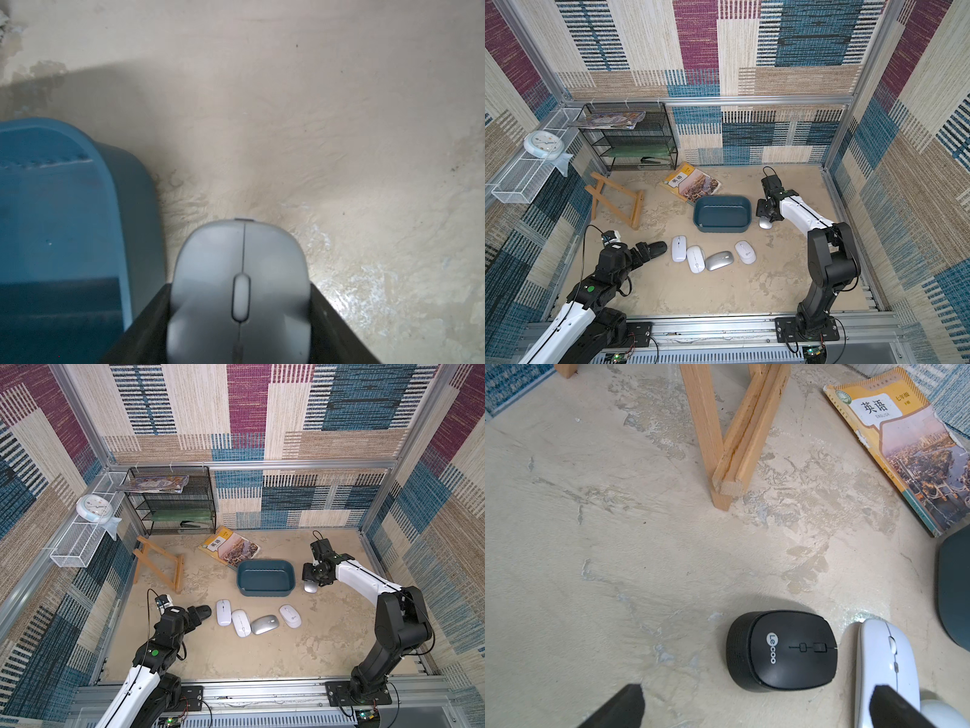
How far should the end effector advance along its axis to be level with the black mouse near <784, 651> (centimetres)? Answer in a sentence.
I'd say 6.9 cm.

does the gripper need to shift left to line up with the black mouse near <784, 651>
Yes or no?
no

